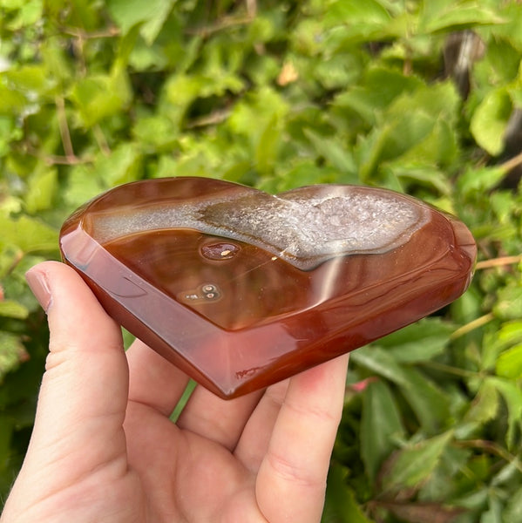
Q1. How far does the polished agate stone at x=262, y=272 extend at its longest? Report lengths in cm.
A1. about 13.0 cm

Q2. Please determine how far apart the polished agate stone at x=262, y=272 and the green leaf at x=378, y=426 are. Report lengths in cm.
A2. about 13.1 cm

Q3. Which one is less deep in the scene, the polished agate stone at x=262, y=272 or the green leaf at x=378, y=426?
A3. the polished agate stone

